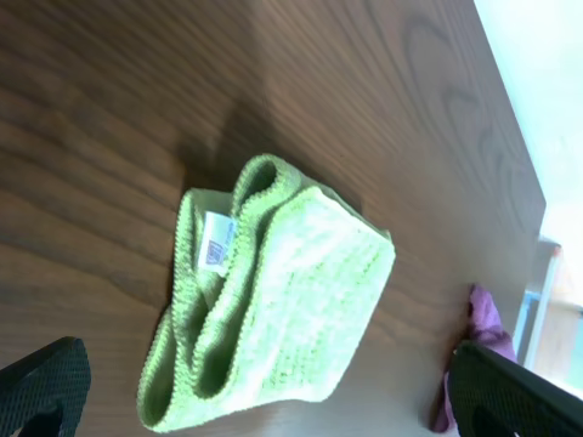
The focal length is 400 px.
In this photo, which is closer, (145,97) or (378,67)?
(145,97)

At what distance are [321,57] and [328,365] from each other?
190mm

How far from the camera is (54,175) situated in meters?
0.137

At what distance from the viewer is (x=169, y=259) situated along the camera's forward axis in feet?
0.596

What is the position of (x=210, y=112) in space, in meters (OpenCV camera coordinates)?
(-0.038, -0.050, 0.185)

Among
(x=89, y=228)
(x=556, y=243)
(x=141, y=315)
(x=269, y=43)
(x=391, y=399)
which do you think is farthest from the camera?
(x=556, y=243)

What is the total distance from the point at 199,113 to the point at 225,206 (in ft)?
0.149

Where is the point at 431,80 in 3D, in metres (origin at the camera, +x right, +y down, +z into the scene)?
(0.126, -0.124, 0.363)

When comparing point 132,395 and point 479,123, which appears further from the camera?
point 479,123

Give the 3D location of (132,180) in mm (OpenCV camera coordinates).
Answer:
(-66, -16, 161)

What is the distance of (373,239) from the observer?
0.235m

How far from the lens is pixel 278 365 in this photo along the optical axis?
212 millimetres

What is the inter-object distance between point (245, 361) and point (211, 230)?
63 mm

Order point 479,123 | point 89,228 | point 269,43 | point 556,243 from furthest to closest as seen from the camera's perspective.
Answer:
1. point 556,243
2. point 479,123
3. point 269,43
4. point 89,228

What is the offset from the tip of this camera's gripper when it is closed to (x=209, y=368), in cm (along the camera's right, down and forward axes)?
(-2.8, 3.0, 7.1)

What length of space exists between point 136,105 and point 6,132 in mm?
49

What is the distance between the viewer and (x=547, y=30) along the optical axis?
17.51 inches

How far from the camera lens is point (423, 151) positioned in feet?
1.227

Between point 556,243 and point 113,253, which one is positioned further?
point 556,243

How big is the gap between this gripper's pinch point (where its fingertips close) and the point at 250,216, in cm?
8.2

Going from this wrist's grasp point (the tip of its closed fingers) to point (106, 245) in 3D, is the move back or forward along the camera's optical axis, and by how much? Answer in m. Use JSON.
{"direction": "forward", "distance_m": 0.062}

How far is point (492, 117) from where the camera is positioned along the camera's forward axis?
20.57 inches

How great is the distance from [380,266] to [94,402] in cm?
17.2

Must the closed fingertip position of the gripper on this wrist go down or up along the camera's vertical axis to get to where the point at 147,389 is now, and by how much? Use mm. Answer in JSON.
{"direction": "down", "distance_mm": 46}

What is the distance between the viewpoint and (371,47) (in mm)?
278

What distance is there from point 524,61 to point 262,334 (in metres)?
0.496

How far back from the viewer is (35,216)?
13.5cm
